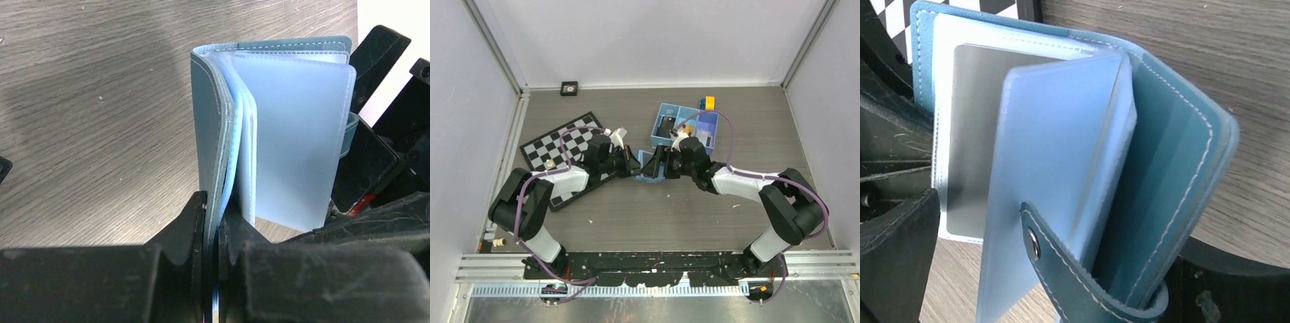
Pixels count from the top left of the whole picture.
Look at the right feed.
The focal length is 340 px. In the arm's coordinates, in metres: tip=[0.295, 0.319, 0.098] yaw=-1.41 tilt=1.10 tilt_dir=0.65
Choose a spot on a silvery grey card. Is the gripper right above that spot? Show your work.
Silvery grey card: pixel (970, 128)
Going straight down, the gripper lands at: (1111, 190)
Gap right in the image: about 0.003 m
Gap up in the image: about 0.028 m
Image right, in the arm's axes = (cos(yaw), sin(yaw)) = (cos(-1.41), sin(-1.41)) = (0.160, -0.987)
Image up, in the arm's axes = (-sin(yaw), cos(yaw)) = (0.987, 0.160)
Move = gap right * image right + gap up * image up = 0.003 * (0.160, -0.987) + 0.028 * (0.987, 0.160) = (0.028, 0.002) m
Goal = tip + move = (0.295, 0.319) + (0.028, 0.002) = (0.323, 0.321) m
Distance to move = sqrt(0.028^2 + 0.002^2) = 0.028 m
Lined up (within 0.02 m)? 0.028 >= 0.02, so no
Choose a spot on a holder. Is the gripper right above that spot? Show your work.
Holder: pixel (1170, 166)
Going straight down, the gripper lands at: (1111, 190)
Gap right in the image: about 0.075 m
Gap up in the image: about 0.014 m
Image right, in the arm's axes = (cos(yaw), sin(yaw)) = (cos(-1.41), sin(-1.41)) = (0.160, -0.987)
Image up, in the arm's axes = (-sin(yaw), cos(yaw)) = (0.987, 0.160)
Move = gap right * image right + gap up * image up = 0.075 * (0.160, -0.987) + 0.014 * (0.987, 0.160) = (0.026, -0.072) m
Goal = tip + move = (0.295, 0.319) + (0.026, -0.072) = (0.321, 0.247) m
Distance to move = sqrt(0.026^2 + (-0.072)^2) = 0.077 m
Lined up (within 0.02 m)? 0.077 >= 0.02, so no
